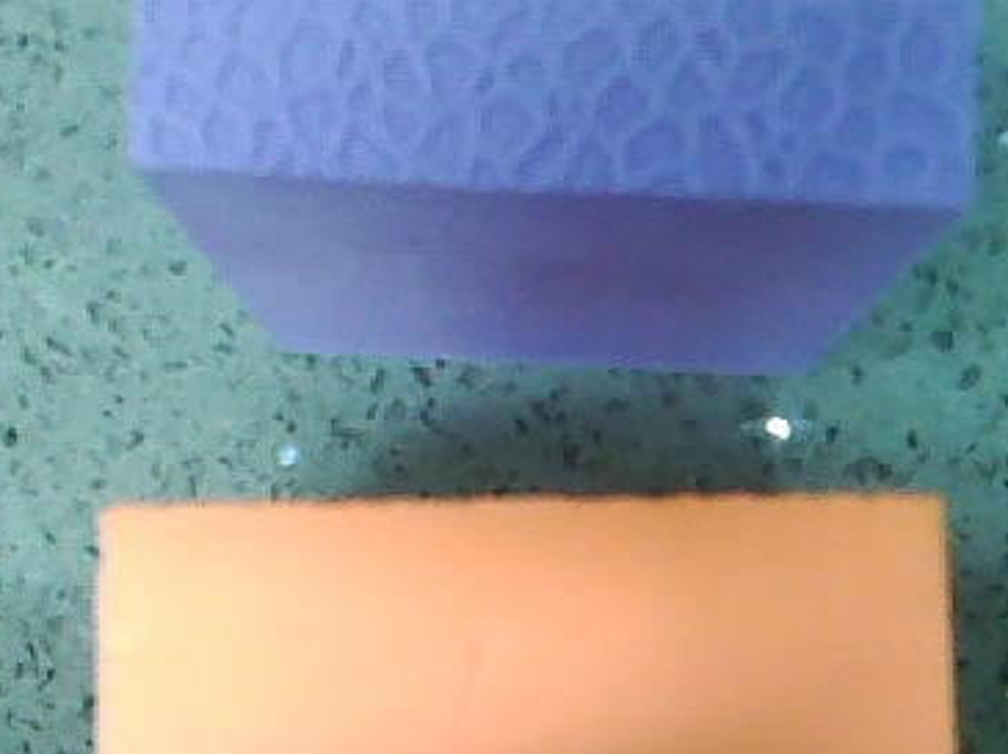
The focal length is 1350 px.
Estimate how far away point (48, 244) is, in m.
0.158
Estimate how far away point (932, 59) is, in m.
0.096
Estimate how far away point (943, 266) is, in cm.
15.5
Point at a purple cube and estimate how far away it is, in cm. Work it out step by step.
Location: (597, 161)
Edges: (139, 164), (973, 164)
Apparent size = 973 - 139 = 834 px
Real size: about 5.9 cm
Distance = focal length * real size / apparent size = 1350 * 5.9 / 834 = 9.6 cm
